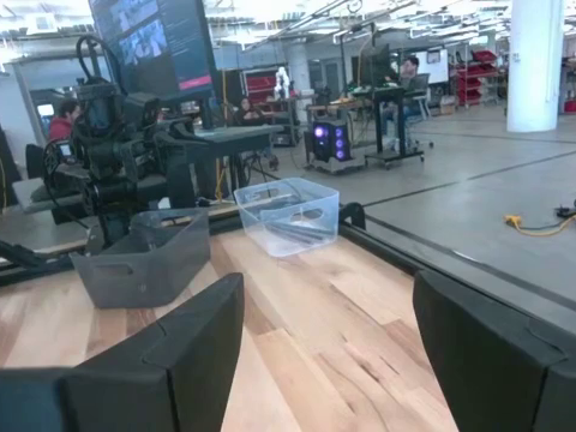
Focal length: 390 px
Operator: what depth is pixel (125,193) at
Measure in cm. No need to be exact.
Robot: approximately 69 centimetres
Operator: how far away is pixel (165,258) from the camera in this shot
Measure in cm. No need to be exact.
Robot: approximately 51 centimetres
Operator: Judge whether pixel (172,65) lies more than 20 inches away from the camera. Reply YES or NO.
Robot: YES
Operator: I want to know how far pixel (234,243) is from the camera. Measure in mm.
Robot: approximately 719 millimetres
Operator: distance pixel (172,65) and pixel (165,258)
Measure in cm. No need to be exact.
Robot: approximately 78 centimetres
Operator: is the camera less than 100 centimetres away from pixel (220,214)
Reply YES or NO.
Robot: YES
